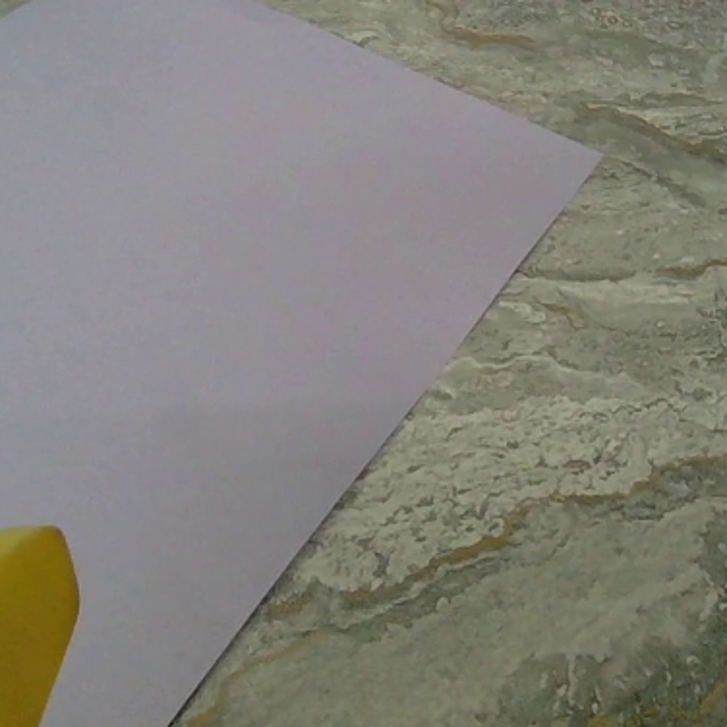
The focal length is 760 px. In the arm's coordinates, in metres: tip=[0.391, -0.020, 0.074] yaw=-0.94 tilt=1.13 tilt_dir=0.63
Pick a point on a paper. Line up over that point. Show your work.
Paper: at (159, 244)
Spot straight below the gripper: (444, 666)
Offset right in the picture: about -0.072 m
Offset up in the picture: about 0.097 m
Picture right, in the arm's axes = (cos(yaw), sin(yaw)) = (cos(-0.94), sin(-0.94)) = (0.590, -0.808)
Picture up, in the arm's axes = (-sin(yaw), cos(yaw)) = (0.808, 0.590)
Move = offset right * picture right + offset up * picture up = -0.072 * (0.590, -0.808) + 0.097 * (0.808, 0.590) = (0.036, 0.115) m
New position = tip + move = (0.391, -0.020) + (0.036, 0.115) = (0.427, 0.095) m
Distance to move = sqrt(0.036^2 + 0.115^2) = 0.121 m
Already lined up (within 0.02 m)? 0.121 >= 0.02, so no
